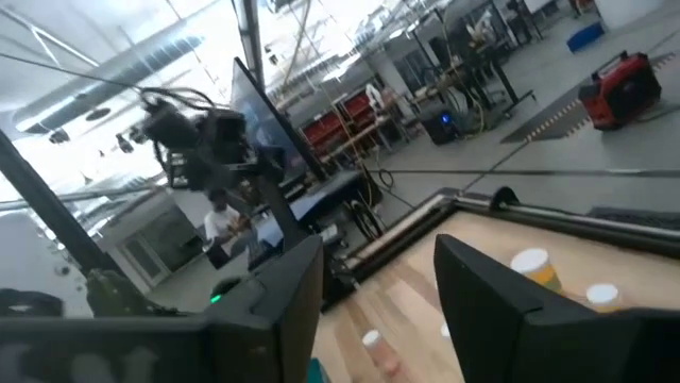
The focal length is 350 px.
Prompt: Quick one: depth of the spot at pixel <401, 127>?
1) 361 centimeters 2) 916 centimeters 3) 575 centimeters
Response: 3)

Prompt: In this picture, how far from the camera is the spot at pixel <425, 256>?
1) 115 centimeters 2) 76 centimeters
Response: 2)

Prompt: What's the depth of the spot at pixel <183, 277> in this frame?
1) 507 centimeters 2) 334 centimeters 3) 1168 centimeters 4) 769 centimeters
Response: 1)

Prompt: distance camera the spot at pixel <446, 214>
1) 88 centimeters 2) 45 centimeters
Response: 1)

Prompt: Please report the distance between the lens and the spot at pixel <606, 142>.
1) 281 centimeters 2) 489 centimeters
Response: 1)

